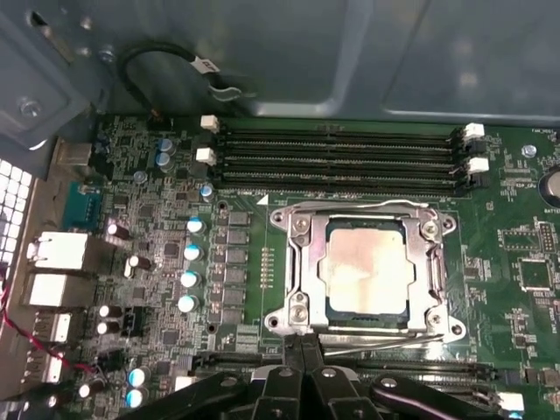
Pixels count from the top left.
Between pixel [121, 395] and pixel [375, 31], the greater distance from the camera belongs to pixel [121, 395].
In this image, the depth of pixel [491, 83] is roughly 17.4 cm.
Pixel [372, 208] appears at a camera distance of 19.3 cm.
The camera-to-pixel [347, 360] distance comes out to 17.2 cm.
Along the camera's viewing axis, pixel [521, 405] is 15.2 cm out.
